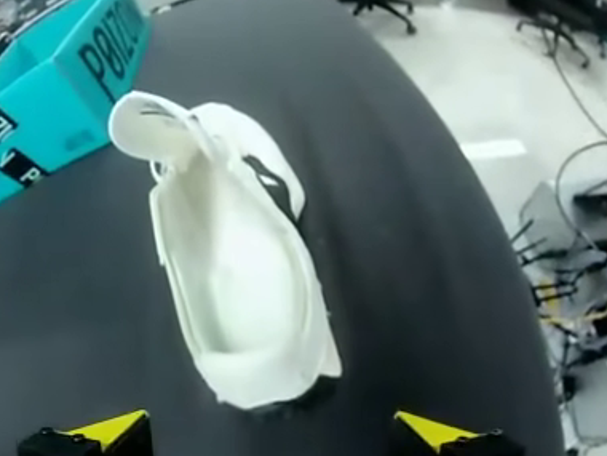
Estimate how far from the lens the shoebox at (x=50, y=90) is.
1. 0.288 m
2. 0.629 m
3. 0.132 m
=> 1
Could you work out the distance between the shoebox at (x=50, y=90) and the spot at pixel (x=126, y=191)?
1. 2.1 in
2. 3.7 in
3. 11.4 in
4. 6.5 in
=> 4
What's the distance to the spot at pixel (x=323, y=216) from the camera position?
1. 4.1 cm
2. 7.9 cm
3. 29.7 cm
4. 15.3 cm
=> 3
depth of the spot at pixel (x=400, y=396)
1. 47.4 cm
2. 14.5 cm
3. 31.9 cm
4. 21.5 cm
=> 4
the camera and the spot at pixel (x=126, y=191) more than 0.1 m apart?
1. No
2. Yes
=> 2
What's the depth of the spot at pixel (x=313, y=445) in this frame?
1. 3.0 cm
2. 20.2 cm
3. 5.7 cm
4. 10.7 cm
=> 2
